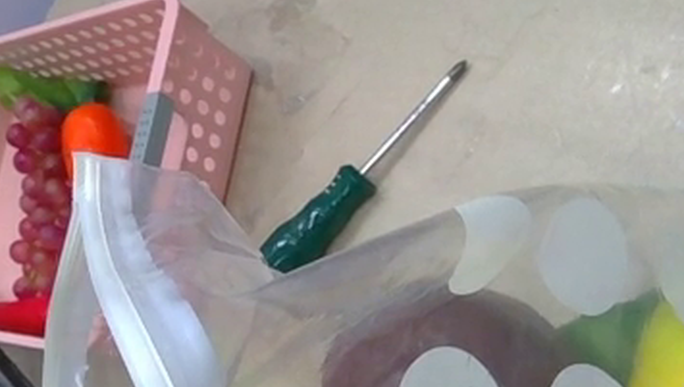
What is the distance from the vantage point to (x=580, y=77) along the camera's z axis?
1.327 feet

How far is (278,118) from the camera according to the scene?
506mm

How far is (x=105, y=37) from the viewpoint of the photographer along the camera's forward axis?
52.7 cm

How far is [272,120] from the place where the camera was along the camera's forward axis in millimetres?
508

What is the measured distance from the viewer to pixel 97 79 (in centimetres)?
59.1

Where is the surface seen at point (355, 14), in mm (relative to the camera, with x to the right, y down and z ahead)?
(5, -103, 498)

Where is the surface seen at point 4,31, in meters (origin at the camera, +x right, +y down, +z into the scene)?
(-0.299, -0.145, 0.712)

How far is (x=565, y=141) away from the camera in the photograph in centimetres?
39.9

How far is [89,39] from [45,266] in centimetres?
15.6

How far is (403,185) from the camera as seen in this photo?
0.437 meters

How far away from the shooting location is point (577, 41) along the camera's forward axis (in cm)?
41.3

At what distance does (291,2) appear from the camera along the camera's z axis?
53.3 cm

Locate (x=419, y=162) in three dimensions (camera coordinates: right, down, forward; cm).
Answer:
(3.6, -1.5, 43.8)

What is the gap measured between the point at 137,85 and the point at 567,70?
0.306 meters
